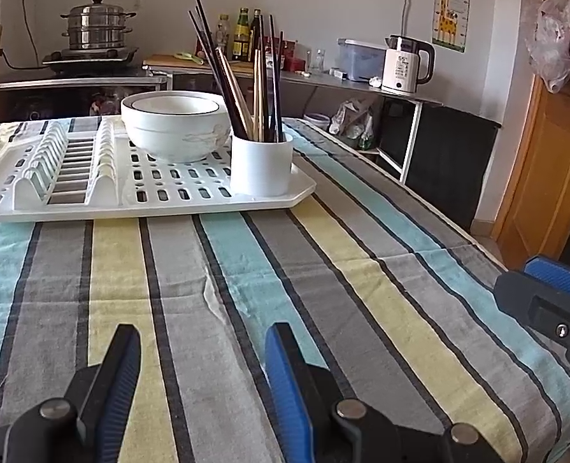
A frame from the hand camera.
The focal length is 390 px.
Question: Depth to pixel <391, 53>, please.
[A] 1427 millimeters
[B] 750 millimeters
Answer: A

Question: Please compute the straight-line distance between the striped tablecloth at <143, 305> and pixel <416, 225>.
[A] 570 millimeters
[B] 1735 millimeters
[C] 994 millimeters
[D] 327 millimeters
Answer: D

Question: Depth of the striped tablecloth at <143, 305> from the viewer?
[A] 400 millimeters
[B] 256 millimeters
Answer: B

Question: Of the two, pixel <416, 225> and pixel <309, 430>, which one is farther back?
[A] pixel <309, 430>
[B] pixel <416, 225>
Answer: B

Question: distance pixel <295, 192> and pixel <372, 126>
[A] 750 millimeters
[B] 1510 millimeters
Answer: B

